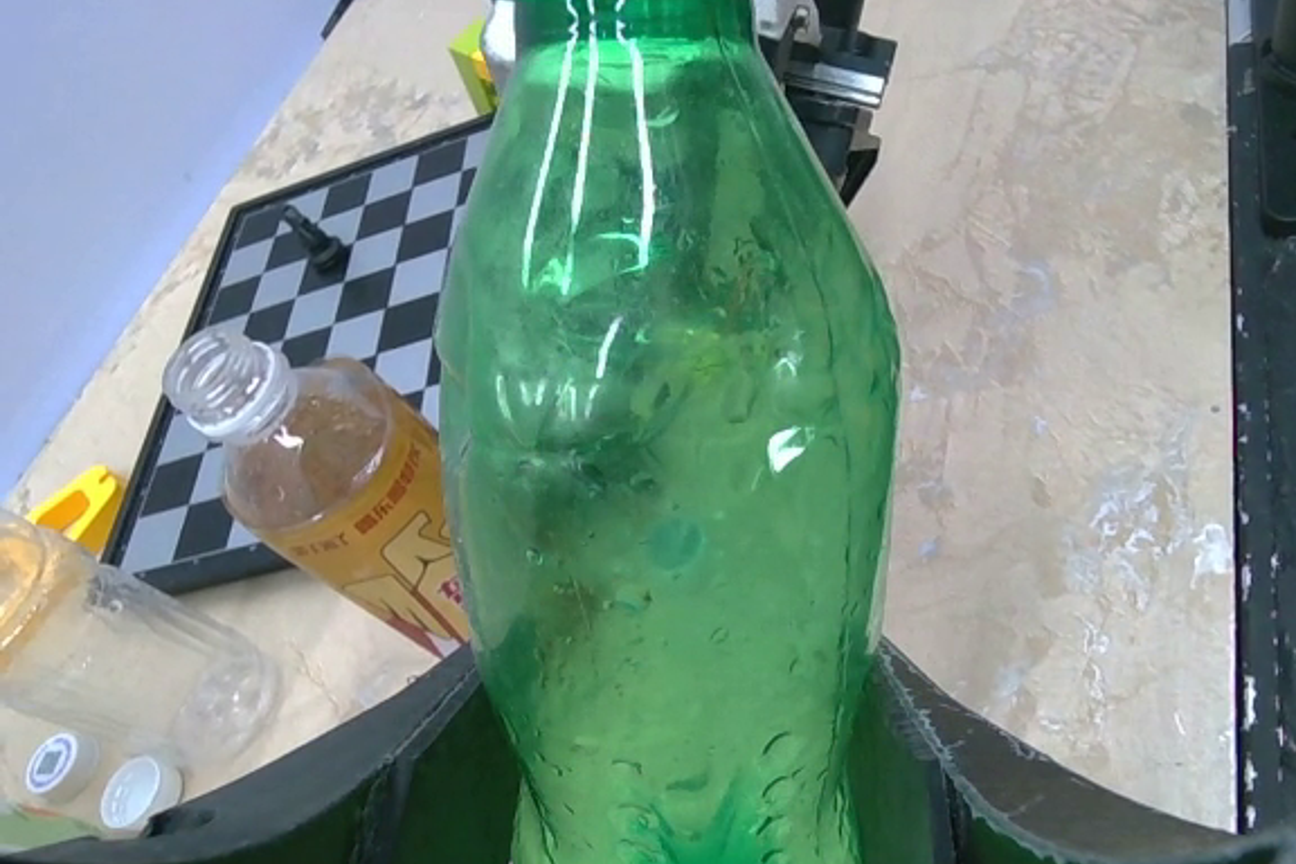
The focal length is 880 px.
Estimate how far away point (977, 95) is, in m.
0.471
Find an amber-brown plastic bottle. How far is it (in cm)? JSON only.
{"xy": [331, 460], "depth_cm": 26.0}
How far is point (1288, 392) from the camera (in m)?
0.330
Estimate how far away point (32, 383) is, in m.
0.602
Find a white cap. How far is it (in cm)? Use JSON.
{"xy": [147, 786], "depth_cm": 39.0}
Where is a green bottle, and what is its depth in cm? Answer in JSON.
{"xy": [671, 352], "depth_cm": 8.5}
